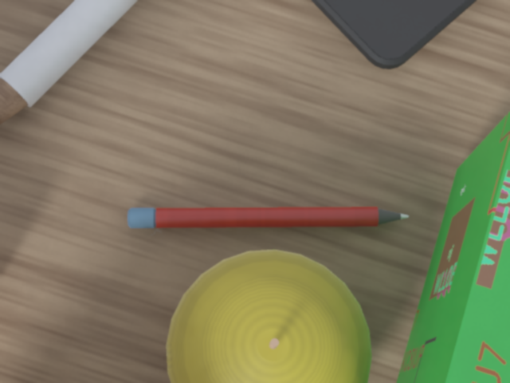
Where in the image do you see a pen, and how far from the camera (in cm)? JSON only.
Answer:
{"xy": [260, 217], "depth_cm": 39.5}

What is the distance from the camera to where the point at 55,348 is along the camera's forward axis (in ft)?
1.28

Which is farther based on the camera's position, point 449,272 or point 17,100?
point 17,100

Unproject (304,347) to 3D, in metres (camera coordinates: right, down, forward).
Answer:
(0.015, 0.049, 0.328)

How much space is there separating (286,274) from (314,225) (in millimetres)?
60

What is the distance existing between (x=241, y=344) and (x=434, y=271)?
9.0 centimetres

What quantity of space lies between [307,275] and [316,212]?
0.06 m

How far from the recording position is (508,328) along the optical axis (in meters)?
0.30

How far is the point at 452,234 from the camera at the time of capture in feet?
1.21

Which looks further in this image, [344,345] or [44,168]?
[44,168]

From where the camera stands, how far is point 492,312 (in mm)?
302

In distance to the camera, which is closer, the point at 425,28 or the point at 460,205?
the point at 460,205

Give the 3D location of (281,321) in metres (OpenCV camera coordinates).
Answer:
(0.008, 0.041, 0.330)

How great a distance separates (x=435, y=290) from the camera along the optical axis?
36.6cm

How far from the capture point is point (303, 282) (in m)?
0.34

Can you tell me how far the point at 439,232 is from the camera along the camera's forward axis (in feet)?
1.31

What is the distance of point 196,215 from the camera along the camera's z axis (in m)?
0.39

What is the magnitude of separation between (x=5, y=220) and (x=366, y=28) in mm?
160
